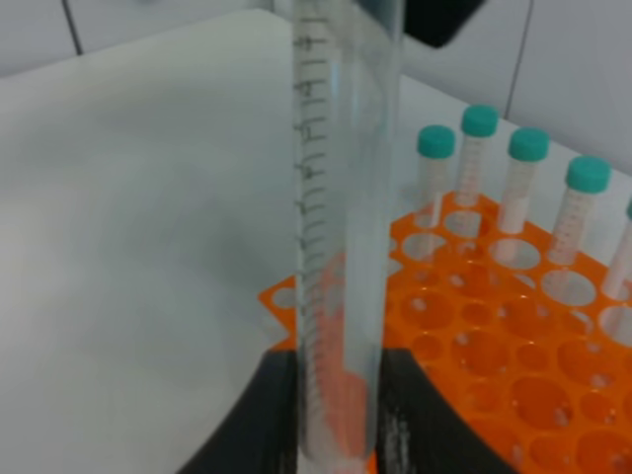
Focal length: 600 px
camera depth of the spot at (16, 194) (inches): 19.3
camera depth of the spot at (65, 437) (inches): 12.8
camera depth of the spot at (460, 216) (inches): 14.7
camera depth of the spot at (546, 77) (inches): 23.1
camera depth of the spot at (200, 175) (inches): 19.9
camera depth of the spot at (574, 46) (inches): 21.6
